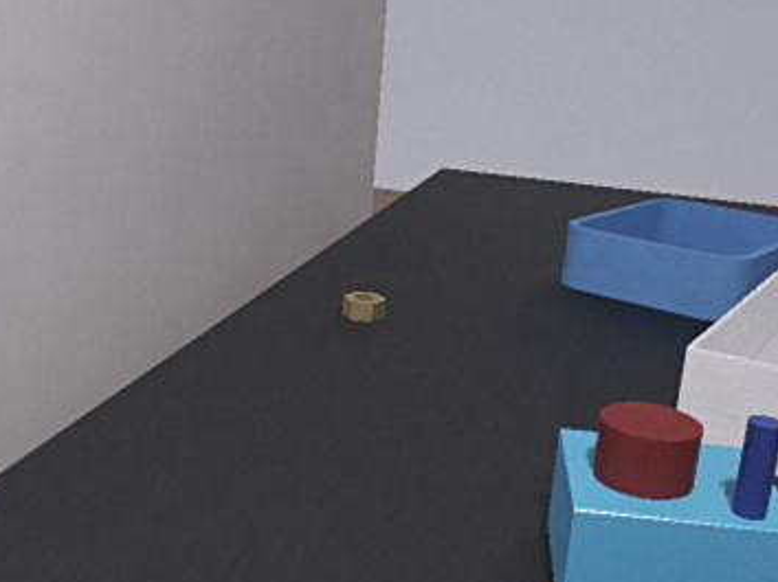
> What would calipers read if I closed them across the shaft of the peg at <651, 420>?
~4 centimeters
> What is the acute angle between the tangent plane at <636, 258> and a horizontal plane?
~90 degrees
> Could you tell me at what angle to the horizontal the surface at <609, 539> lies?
~90 degrees
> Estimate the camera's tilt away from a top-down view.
~75 degrees
